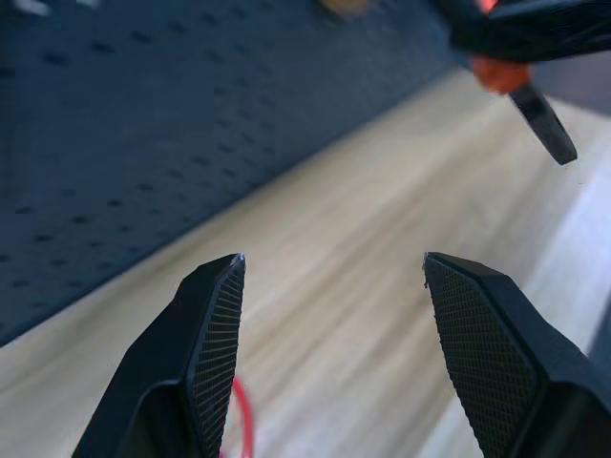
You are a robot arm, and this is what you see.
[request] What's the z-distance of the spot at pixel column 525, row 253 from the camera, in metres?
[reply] approximately 0.310 m
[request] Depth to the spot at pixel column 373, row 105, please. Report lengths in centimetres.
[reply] approximately 43.1 cm
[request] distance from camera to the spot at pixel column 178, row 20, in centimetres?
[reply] approximately 20.9 cm
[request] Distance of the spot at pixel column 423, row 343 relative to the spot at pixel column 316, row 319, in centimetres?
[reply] approximately 7.4 cm
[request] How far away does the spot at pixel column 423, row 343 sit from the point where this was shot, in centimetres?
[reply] approximately 25.5 cm
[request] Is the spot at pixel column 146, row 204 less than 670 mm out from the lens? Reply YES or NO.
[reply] YES
